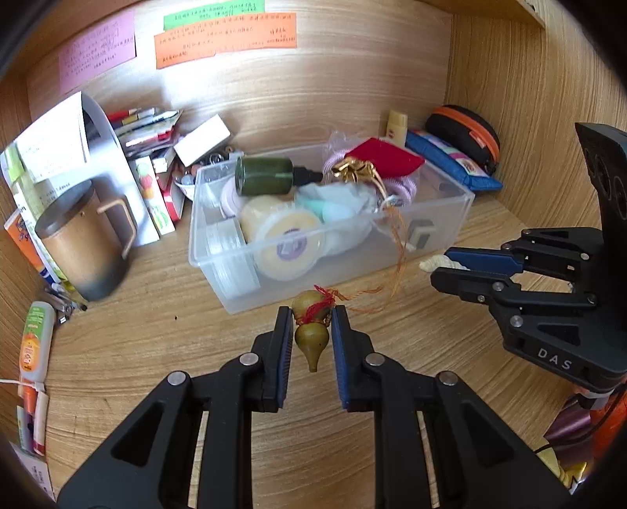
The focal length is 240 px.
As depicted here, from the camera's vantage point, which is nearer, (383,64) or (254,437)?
(254,437)

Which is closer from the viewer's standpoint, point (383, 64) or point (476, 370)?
point (476, 370)

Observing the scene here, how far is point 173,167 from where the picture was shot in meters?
0.27

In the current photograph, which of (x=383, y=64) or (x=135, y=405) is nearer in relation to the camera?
(x=135, y=405)

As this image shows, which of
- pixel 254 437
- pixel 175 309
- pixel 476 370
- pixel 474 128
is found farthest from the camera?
pixel 474 128

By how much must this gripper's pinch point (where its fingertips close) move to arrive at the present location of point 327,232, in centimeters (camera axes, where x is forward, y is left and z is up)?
(3.6, -1.0, 4.9)

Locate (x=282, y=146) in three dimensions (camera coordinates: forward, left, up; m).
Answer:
(0.368, 0.052, 0.177)

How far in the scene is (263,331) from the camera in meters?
0.19

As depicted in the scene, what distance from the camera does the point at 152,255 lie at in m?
0.25

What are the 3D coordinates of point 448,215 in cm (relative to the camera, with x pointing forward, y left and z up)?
(20.7, -13.0, 3.7)

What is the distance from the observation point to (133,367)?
14.9cm

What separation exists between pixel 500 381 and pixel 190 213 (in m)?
0.41

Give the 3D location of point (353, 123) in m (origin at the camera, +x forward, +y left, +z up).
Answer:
(0.380, -0.070, 0.231)

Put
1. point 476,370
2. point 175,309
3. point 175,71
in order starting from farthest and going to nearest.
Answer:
point 175,71, point 175,309, point 476,370

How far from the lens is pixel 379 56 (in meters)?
0.30

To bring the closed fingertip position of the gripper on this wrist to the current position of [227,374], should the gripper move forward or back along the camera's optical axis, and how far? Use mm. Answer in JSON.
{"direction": "back", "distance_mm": 64}

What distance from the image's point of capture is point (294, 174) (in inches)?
9.37

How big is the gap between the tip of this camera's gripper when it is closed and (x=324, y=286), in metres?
0.09

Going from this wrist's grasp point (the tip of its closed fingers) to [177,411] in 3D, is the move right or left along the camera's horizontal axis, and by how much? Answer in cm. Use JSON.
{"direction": "left", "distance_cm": 3.8}

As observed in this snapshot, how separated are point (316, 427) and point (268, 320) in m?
0.10

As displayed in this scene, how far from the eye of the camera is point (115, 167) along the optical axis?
0.18m

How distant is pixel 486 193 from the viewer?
36.1 cm

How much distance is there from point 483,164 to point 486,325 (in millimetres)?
274

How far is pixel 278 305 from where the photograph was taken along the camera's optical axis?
20.6cm

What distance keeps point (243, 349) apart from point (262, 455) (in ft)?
0.28

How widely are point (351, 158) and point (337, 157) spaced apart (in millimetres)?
39

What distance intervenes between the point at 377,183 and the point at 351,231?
80mm
